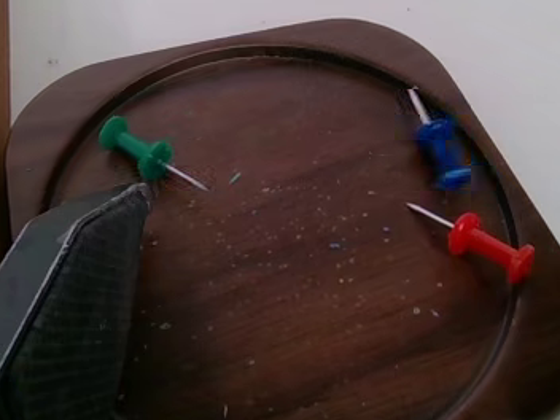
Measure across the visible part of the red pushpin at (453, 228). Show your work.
Physical size ~ 2.5 cm
Edges: (406, 205), (529, 266)
Apparent size = sqrt((529 - 406)**2 + (266 - 205)**2) = 137 px
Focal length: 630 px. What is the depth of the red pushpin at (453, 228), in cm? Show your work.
Distance = focal length * physical size / apparent size = 630 * 2.5 / 137 = 11.5 cm
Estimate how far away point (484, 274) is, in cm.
11.3
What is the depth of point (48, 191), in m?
0.116
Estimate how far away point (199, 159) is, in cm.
12.7
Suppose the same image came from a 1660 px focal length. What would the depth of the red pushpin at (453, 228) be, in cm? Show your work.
Distance = focal length * physical size / apparent size = 1660 * 2.5 / 137 = 30.3 cm
